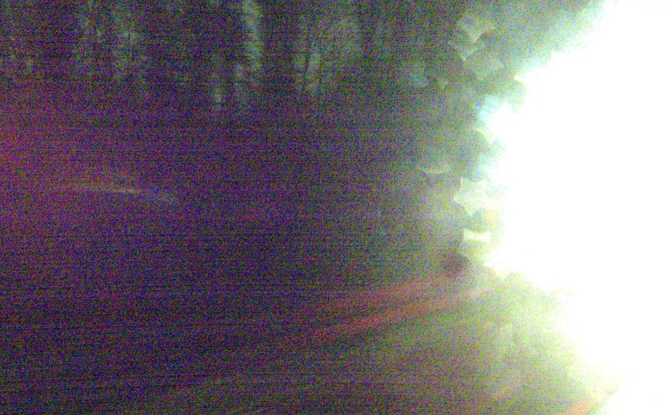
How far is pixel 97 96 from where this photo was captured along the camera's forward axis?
586 centimetres

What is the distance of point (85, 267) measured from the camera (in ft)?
28.6

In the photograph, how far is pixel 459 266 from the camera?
10.6 metres

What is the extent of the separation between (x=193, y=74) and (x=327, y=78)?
8.58 m

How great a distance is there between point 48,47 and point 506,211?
38.3ft

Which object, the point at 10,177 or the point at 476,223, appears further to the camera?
the point at 476,223

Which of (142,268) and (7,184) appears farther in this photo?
(142,268)

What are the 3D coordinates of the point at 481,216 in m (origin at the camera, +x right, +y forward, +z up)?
(3.65, 12.01, -0.21)

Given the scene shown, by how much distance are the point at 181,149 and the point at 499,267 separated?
22.2ft

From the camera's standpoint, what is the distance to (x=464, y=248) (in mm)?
10616

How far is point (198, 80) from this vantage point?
17978mm

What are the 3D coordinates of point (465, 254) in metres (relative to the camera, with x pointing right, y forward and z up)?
(2.61, 9.68, -0.87)

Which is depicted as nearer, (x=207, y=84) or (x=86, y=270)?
(x=86, y=270)

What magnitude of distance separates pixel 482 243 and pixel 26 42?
8.89 m

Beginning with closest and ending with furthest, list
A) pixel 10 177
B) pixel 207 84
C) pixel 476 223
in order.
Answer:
1. pixel 10 177
2. pixel 476 223
3. pixel 207 84

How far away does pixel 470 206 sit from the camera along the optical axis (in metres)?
14.3

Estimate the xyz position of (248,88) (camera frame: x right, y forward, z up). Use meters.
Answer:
(-4.32, 24.80, 5.95)

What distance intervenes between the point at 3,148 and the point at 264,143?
11.2ft

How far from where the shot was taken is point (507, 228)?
11.8 metres

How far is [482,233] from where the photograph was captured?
11.8 metres

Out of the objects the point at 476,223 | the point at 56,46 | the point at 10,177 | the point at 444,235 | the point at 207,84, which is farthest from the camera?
the point at 207,84

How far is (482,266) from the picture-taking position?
414 inches

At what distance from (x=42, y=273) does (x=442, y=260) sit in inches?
292
